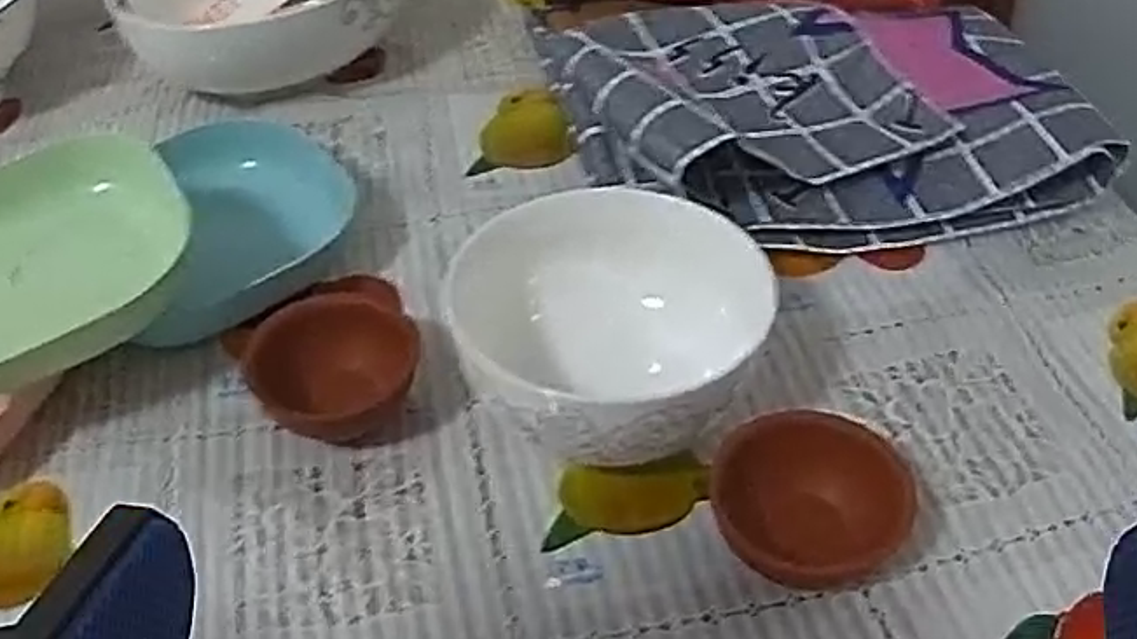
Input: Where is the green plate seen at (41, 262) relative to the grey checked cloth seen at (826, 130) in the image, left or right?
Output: left
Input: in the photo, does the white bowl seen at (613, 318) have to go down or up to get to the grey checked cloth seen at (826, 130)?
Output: up
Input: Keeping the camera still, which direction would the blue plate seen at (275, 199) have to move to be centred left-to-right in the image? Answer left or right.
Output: right
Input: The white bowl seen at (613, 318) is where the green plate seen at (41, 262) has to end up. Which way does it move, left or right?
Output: right
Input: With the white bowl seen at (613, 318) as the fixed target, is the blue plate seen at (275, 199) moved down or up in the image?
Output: down
